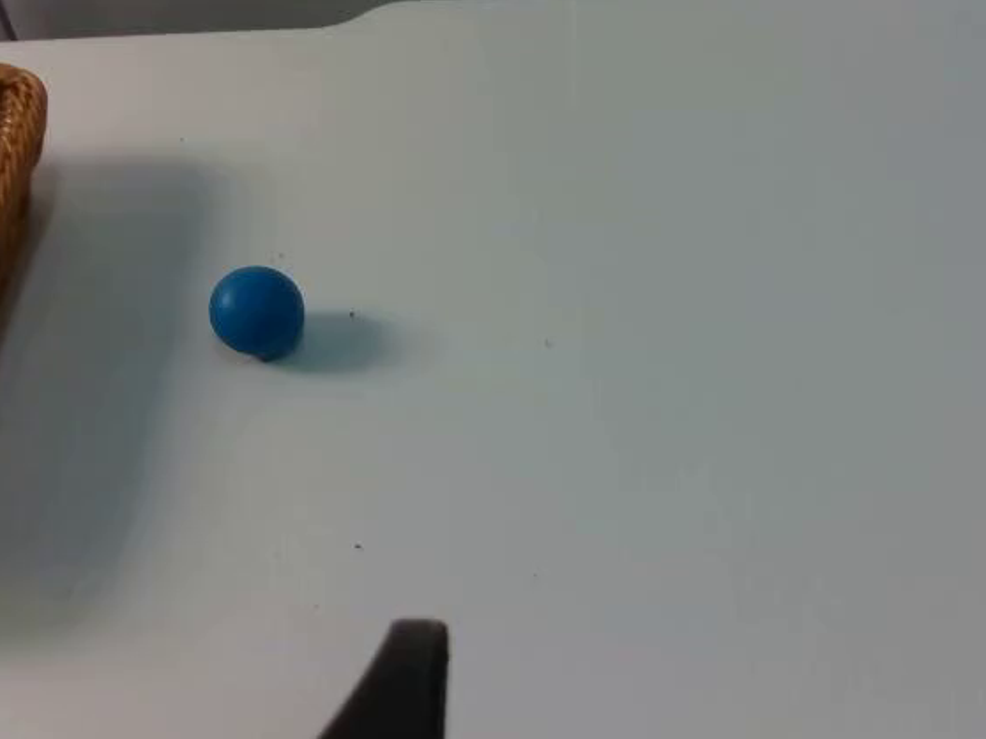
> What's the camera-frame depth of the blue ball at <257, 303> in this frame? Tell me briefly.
The depth of the blue ball at <257, 303> is 48.9 centimeters.
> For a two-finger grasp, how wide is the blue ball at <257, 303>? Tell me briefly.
Width-wise, the blue ball at <257, 303> comes in at 4.1 centimeters.
